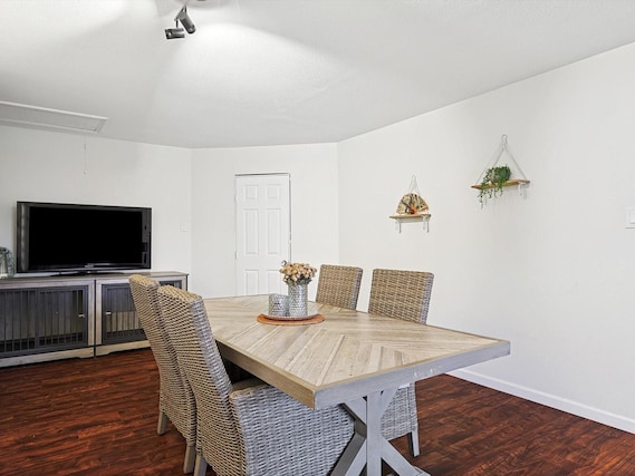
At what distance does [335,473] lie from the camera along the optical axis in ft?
5.54

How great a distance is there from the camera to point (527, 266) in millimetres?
3063

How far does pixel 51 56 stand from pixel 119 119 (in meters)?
1.39

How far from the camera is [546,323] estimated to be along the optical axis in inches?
116

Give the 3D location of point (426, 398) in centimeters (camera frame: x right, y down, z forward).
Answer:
(80, 118, 305)

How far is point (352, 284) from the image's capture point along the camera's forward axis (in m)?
2.81

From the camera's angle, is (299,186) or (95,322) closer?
(95,322)

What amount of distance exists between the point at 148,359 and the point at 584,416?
146 inches

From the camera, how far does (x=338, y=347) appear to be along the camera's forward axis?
173 centimetres

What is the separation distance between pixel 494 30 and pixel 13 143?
4.48 m

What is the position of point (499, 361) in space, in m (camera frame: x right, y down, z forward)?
(1.42, 0.96, 3.22)

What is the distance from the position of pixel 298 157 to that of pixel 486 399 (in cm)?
336

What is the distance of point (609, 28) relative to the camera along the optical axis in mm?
2330

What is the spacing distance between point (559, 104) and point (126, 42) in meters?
2.86

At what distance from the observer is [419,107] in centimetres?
374

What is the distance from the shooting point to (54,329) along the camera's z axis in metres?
4.00

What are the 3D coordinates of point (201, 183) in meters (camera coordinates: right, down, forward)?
(-1.45, -0.69, 5.23)

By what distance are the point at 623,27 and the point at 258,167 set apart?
3785 millimetres

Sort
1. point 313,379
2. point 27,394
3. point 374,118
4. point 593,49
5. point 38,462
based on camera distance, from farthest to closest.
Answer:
point 374,118 > point 27,394 > point 593,49 > point 38,462 > point 313,379

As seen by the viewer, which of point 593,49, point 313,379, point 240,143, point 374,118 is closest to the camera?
point 313,379

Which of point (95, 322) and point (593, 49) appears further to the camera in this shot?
point (95, 322)

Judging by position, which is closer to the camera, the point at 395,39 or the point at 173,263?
the point at 395,39

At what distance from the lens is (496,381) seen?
325 centimetres
